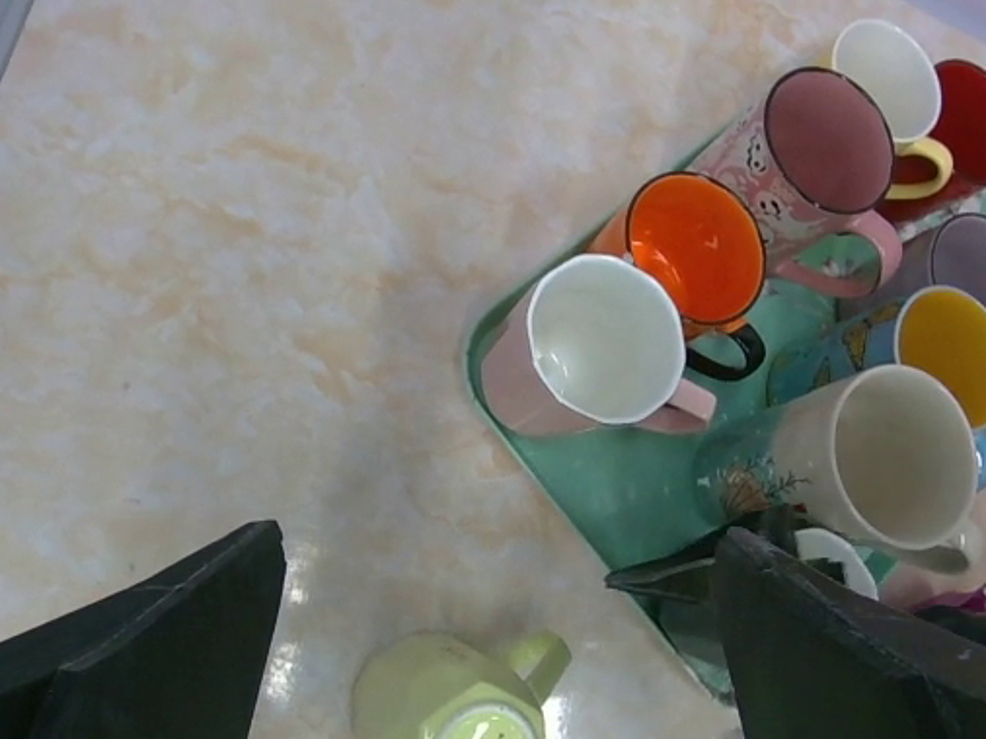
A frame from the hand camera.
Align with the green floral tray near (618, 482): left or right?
Right
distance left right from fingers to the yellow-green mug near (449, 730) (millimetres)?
Left by 17 millimetres
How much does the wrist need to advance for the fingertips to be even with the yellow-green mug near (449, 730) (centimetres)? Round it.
3 centimetres
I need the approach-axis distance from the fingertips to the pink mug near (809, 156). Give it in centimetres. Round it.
30 centimetres
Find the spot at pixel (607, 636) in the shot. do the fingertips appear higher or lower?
Higher
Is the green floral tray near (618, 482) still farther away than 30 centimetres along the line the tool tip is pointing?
No
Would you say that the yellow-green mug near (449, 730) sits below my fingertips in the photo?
Yes
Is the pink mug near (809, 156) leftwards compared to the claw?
No
